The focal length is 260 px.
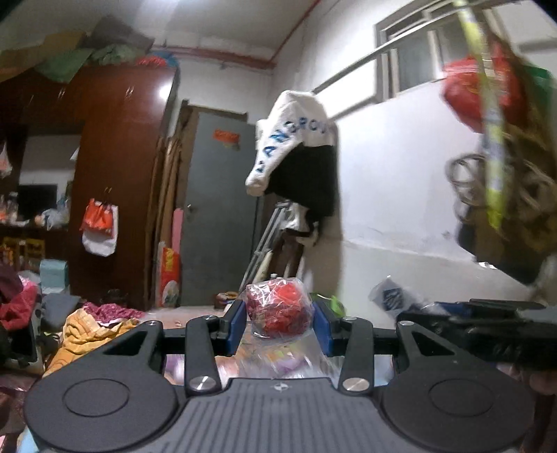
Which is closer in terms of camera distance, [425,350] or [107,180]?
[425,350]

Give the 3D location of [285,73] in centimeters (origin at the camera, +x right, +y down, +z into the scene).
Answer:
(6.9, -172.8, 218.2)

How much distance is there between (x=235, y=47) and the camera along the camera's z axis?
2.366 metres

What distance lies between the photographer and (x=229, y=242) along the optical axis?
263.6 centimetres

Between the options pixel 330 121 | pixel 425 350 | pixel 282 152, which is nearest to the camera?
pixel 425 350

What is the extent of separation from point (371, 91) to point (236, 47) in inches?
88.44

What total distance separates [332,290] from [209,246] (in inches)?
62.99

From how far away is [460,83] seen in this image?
1.476 feet

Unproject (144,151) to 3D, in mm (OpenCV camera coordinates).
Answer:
(-1154, -821, 1918)

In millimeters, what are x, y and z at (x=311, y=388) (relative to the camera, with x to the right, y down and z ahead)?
(8, 36, 58)

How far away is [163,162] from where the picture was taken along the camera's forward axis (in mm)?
2283

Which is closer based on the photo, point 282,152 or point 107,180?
point 282,152

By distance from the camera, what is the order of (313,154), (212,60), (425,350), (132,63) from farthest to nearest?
1. (212,60)
2. (132,63)
3. (313,154)
4. (425,350)

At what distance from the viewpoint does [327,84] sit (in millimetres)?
1186

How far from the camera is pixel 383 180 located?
39.88 inches

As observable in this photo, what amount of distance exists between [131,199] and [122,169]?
0.287 metres

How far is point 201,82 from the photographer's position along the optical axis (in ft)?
8.017

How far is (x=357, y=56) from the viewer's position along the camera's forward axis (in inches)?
45.66

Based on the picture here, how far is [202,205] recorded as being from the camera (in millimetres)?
2477

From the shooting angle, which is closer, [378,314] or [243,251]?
[378,314]

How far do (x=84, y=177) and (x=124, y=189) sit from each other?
1.413 ft

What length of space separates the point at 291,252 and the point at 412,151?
1.006 meters

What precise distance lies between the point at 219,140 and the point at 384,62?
1826 millimetres
